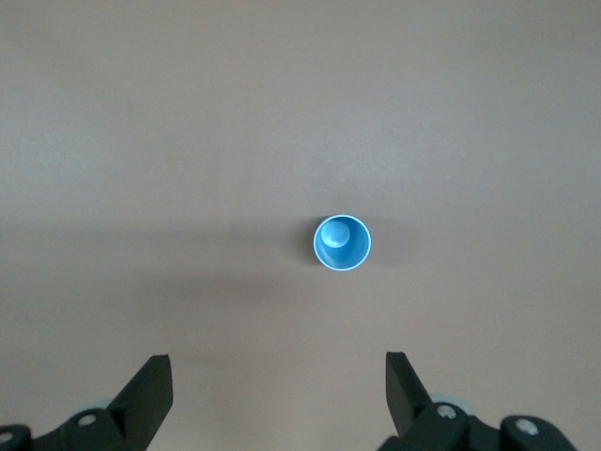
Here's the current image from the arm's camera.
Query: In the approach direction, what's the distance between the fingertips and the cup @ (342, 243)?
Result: 44.0 centimeters.
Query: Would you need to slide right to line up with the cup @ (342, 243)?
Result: Yep.
